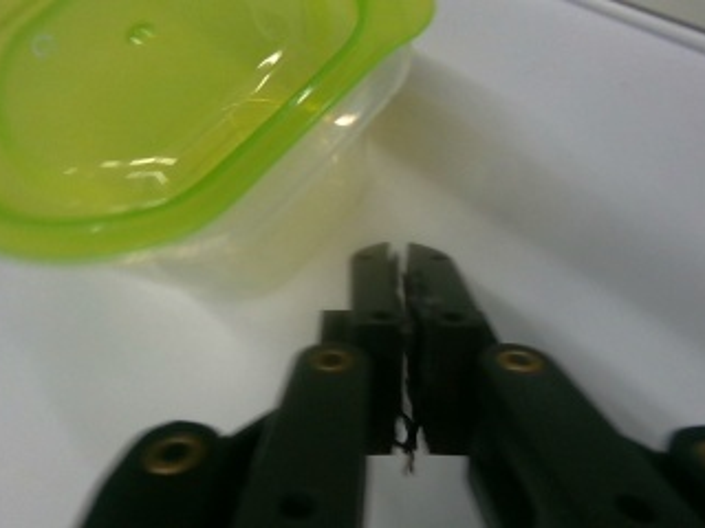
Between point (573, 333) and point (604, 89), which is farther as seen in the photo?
point (604, 89)

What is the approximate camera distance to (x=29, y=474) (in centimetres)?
12.4

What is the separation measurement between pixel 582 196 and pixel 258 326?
95mm

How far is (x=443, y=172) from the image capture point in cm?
14.2

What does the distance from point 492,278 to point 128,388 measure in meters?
0.102

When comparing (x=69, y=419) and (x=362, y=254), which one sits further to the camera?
(x=69, y=419)

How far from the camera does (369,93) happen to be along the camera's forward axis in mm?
153

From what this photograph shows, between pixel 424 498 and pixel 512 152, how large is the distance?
97mm

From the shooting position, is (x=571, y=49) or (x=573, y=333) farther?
(x=571, y=49)

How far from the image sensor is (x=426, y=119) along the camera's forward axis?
0.151 m

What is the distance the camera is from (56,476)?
12.3 cm

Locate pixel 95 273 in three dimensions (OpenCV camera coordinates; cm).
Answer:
(-8.0, 0.3, 14.8)

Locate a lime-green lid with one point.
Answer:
(159, 119)

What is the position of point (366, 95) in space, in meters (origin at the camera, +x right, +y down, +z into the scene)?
(0.004, -0.054, 0.152)

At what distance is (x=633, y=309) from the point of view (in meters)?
0.116

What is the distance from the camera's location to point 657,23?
146mm

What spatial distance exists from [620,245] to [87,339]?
0.491 feet

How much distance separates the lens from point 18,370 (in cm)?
13.8
